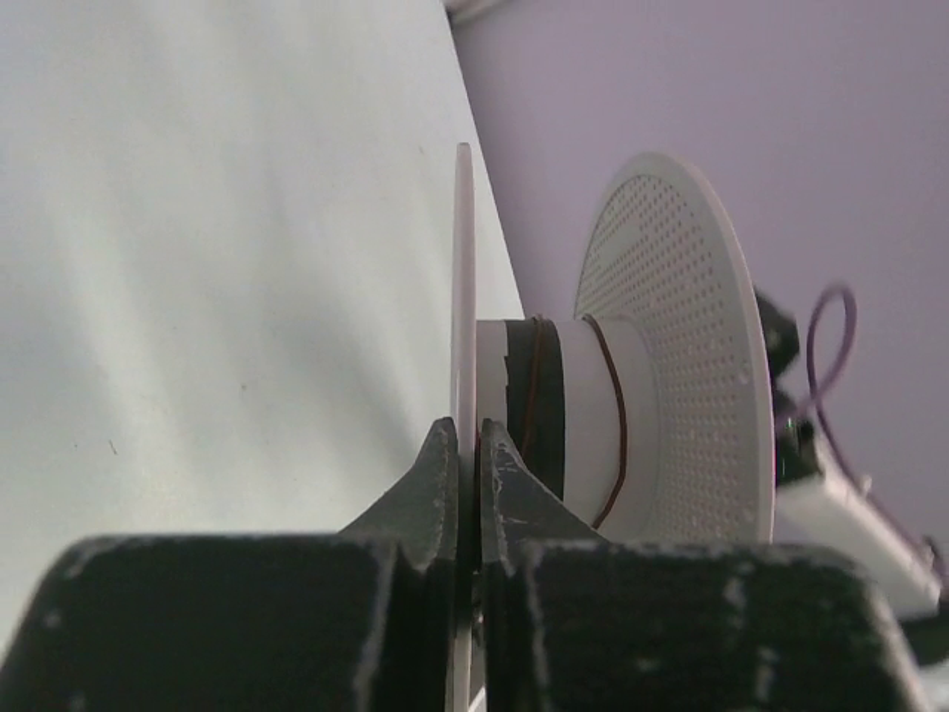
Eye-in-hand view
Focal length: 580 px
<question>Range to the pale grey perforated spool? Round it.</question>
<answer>19cm</answer>
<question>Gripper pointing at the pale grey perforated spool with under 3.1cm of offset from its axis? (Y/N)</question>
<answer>N</answer>
